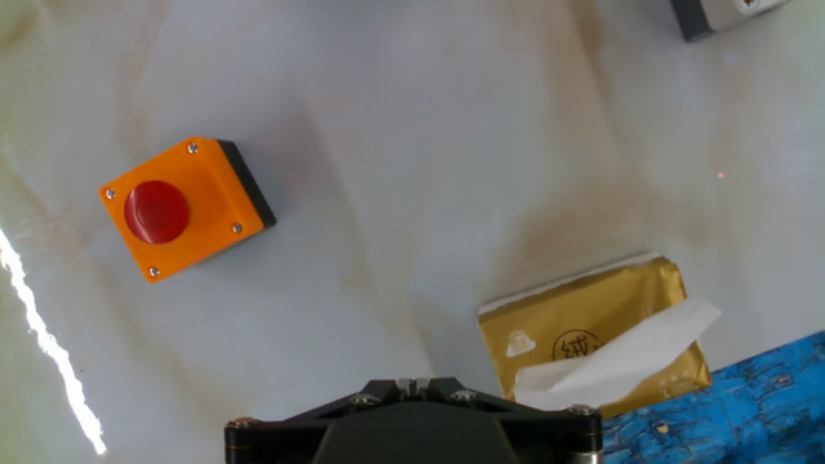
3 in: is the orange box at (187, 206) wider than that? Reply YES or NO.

YES

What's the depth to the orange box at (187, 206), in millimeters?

369 mm from the camera.

